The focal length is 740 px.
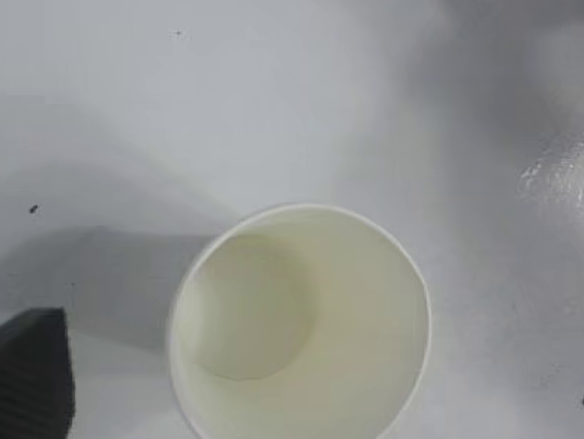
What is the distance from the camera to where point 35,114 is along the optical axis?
237 mm

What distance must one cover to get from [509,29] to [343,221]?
0.422 ft

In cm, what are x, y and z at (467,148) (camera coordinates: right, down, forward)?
(6.6, -2.7, 27.6)

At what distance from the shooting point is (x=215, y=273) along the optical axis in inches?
9.87

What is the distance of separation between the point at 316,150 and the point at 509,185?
7.8cm

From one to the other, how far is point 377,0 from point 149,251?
0.394ft

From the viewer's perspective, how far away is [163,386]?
0.808 ft

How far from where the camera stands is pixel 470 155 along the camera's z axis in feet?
0.905

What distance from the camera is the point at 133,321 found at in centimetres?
24.4

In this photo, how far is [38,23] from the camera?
0.238m

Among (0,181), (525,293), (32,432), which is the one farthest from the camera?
(525,293)

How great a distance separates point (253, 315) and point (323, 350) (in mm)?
26

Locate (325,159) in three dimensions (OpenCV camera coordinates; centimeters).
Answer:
(1.2, -2.1, 26.2)

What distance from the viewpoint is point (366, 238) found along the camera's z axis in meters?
0.206

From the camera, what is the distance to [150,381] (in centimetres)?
24.5

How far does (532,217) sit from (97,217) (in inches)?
6.27

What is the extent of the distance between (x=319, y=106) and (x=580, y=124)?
0.108 m

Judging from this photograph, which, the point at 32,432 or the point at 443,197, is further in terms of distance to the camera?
the point at 443,197

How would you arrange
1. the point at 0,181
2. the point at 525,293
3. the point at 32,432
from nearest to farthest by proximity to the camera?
the point at 32,432 < the point at 0,181 < the point at 525,293

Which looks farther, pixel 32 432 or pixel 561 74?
pixel 561 74

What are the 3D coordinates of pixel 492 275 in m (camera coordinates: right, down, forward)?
(0.075, 0.021, 0.278)

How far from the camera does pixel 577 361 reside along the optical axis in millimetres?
287
